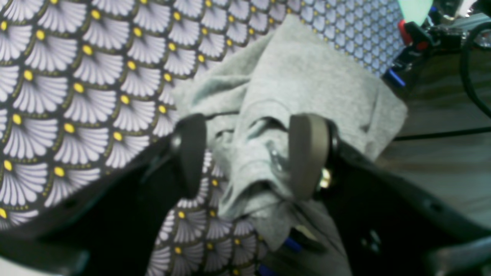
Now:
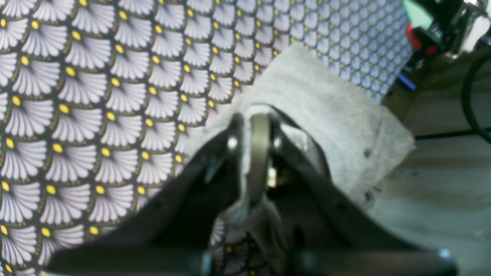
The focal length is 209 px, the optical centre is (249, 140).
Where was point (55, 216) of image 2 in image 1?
[18, 146]
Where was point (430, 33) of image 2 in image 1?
[422, 28]
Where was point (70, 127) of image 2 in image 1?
[43, 55]
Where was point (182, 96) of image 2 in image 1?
[171, 44]
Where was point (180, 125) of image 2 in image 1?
[166, 74]
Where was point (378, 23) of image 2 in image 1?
[372, 12]
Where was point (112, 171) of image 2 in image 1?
[88, 109]
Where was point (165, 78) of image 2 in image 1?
[153, 22]
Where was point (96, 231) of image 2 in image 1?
[64, 171]
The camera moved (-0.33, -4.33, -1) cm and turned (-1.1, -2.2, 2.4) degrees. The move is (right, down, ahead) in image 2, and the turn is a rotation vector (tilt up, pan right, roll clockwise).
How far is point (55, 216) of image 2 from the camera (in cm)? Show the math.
Same point in image 1: (18, 146)
Lens distortion: too large to triangulate
Estimated depth ≈ 13.7 cm
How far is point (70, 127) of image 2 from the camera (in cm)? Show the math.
Same point in image 1: (43, 55)
Lens distortion: small
With the camera's turn undone = (43, 55) rotated by (1.1, 2.2, -2.4) degrees = (54, 62)
Disparity in y = 62 - 127 = -65 px
Pixels from centre = 62 - 140 = -78 px
Depth = (focal length × move down - pixels from centre × move ahead) / disparity = (209 × (-4.33) - (-78) × (-1)) / (-65) = (-904.97 - 78) / (-65) = -982.97 / (-65) = 15.1 cm
